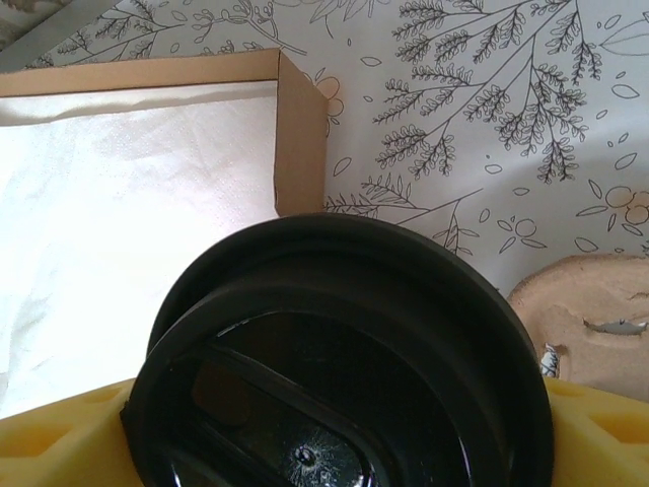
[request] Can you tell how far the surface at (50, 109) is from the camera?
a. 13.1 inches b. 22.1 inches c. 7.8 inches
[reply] c. 7.8 inches
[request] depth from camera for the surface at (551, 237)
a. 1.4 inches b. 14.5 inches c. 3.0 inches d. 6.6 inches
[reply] d. 6.6 inches
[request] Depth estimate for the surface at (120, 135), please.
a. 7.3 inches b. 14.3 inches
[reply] a. 7.3 inches
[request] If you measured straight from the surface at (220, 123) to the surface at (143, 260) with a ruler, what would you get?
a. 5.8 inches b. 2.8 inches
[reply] b. 2.8 inches
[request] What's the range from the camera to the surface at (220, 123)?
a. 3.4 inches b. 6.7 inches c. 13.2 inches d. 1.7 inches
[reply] b. 6.7 inches
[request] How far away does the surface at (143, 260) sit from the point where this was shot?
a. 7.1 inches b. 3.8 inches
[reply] a. 7.1 inches
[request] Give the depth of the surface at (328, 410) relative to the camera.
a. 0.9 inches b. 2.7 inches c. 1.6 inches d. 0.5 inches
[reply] b. 2.7 inches
